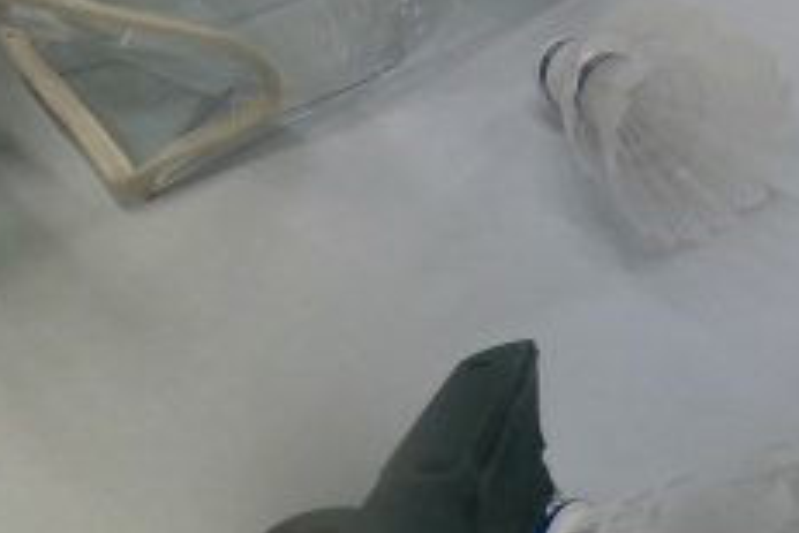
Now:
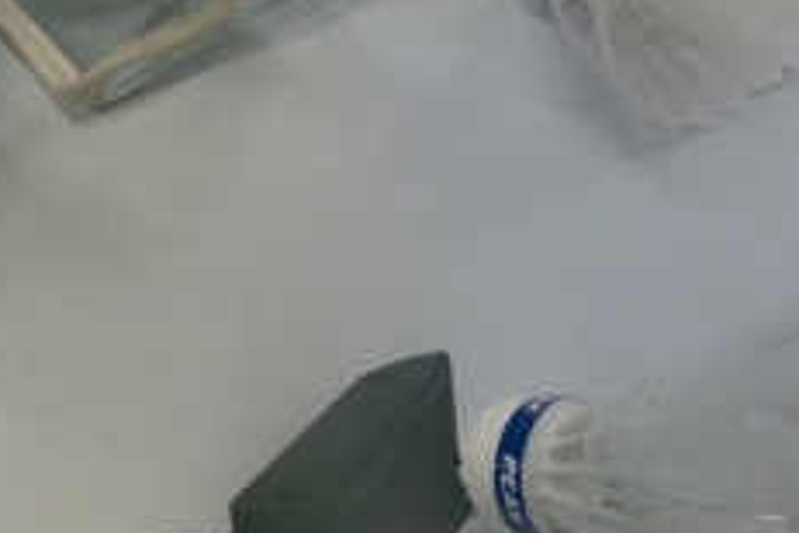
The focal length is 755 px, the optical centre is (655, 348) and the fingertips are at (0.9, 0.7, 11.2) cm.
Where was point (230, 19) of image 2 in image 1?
[271, 117]
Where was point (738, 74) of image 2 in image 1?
[728, 193]
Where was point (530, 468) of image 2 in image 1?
out of view
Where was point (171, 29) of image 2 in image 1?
[217, 127]
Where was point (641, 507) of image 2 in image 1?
out of view
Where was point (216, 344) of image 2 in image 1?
[257, 428]
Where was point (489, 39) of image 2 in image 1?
[505, 146]
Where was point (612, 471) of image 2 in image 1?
out of view
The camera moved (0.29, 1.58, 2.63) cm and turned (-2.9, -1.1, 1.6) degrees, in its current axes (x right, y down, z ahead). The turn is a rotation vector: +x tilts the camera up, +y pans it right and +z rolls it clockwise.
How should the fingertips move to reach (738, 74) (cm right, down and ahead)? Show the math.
Match in image 1: (728, 193)
Lens distortion: small
With the camera's turn undone = (728, 193) rotated by (2.9, 1.1, -1.6) degrees = (739, 150)
Shift in y = 150 - 74 = 76 px
Pixels from centre = 150 - 348 = -198 px
Depth = (focal length * move down - pixels from centre * move ahead) / shift = (755 * 1.58 - (-198) * 2.63) / 76 = (1192.9 - (-520.74)) / 76 = 1713.64 / 76 = 22.5 cm
Right of the camera = (x - centre x) * depth / focal length = (738 - 655) * 22.5 / 755 = 2.5 cm
Down from the camera = (y - centre y) * depth / focal length = (74 - 348) * 22.5 / 755 = -8.2 cm
From the fingertips = (right, down, depth) - fingertips = (2.5, -8.2, 22.5) - (0.9, 0.7, 11.2) = (1.6, -8.9, 11.3) cm
Between the fingers? no
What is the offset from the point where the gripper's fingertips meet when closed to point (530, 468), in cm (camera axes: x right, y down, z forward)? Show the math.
Match in image 1: out of view, so can't triangulate
Estimated depth ~ 12.3 cm
Right of the camera = (x - centre x) * depth / focal length = (530 - 655) * 12.3 / 755 = -2.0 cm
Down from the camera = (y - centre y) * depth / focal length = (468 - 348) * 12.3 / 755 = 2.0 cm
From the fingertips = (right, down, depth) - fingertips = (-2.0, 2.0, 12.3) - (0.9, 0.7, 11.2) = (-2.9, 1.3, 1.1) cm
Between the fingers? maybe
